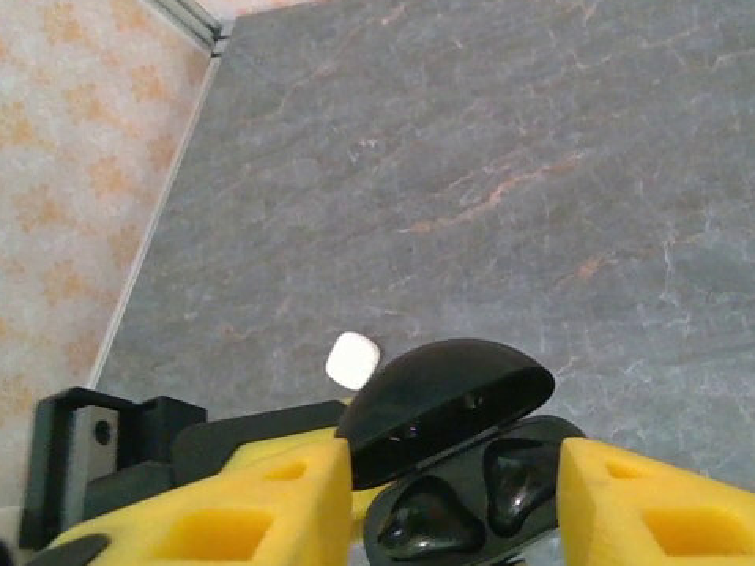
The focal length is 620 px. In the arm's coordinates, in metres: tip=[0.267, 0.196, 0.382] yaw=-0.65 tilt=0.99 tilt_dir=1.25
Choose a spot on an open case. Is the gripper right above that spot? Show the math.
Open case: at (472, 555)
Spot straight below the gripper: (514, 480)
Error right in the image ~ -0.011 m
Error up in the image ~ -0.012 m
Image right, in the arm's axes = (cos(yaw), sin(yaw)) = (cos(-0.65), sin(-0.65)) = (0.796, -0.605)
Image up, in the arm's axes = (-sin(yaw), cos(yaw)) = (0.605, 0.796)
Move = error right * image right + error up * image up = -0.011 * (0.796, -0.605) + (-0.012) * (0.605, 0.796) = (-0.016, -0.003) m
New position = tip + move = (0.267, 0.196) + (-0.016, -0.003) = (0.251, 0.193) m
Distance to move = sqrt((-0.016)**2 + (-0.003)**2) = 0.016 m
Lined up (within 0.02 m)? 0.016 < 0.02, so yes
